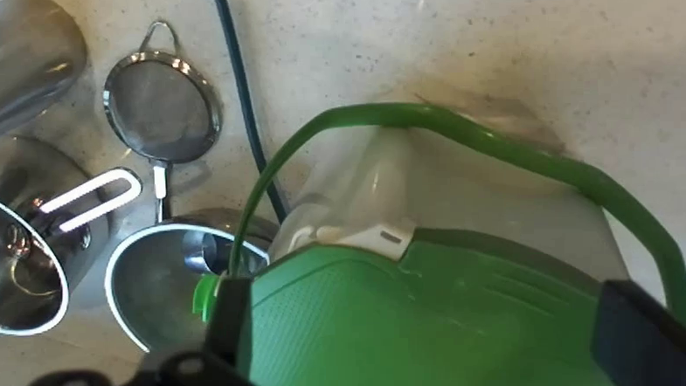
How much distance separates the camera from the bin seen at x=427, y=354? Report lengths in cm. Answer in JSON. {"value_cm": 25.1}
For this photo, is the spot at pixel x=139, y=221 or the spot at pixel x=385, y=340 closer to the camera? Answer in JSON. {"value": "spot at pixel x=385, y=340"}
Tell me how far into the scene the spot at pixel x=490, y=58 sits, measured from the camera. Report lengths in cm. Answer in JSON. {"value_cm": 47.7}
Is the spot at pixel x=169, y=369 or is the spot at pixel x=661, y=76 the farther one from the camera? Answer in JSON. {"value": "spot at pixel x=661, y=76"}
Is the spot at pixel x=634, y=88 more than 20 centimeters from where the picture was taken? Answer in JSON. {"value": true}
How much distance separates the camera from the spot at pixel x=641, y=135? Report lengths in cm. Answer in JSON. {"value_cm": 49.0}
